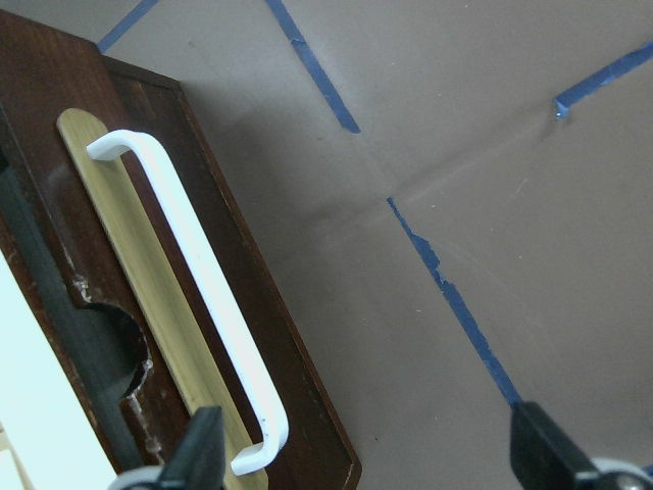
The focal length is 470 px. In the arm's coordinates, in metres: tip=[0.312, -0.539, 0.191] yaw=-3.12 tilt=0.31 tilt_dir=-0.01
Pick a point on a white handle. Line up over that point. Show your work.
White handle: pixel (252, 373)
Where the gripper would land: (426, 303)
Gap right in the image ≈ -0.056 m
Gap up in the image ≈ 0.000 m
Image right, in the arm's axes = (cos(yaw), sin(yaw)) = (cos(-3.12), sin(-3.12)) = (-1.000, -0.022)
Image up, in the arm's axes = (-sin(yaw), cos(yaw)) = (0.022, -1.000)
Move = gap right * image right + gap up * image up = -0.056 * (-1.000, -0.022) + 0.000 * (0.022, -1.000) = (0.056, 0.001) m
New position = tip + move = (0.312, -0.539) + (0.056, 0.001) = (0.368, -0.538) m
Length of the move = sqrt(0.056^2 + 0.001^2) = 0.056 m
Lined up to begin with (within 0.02 m)? 0.056 >= 0.02, so no
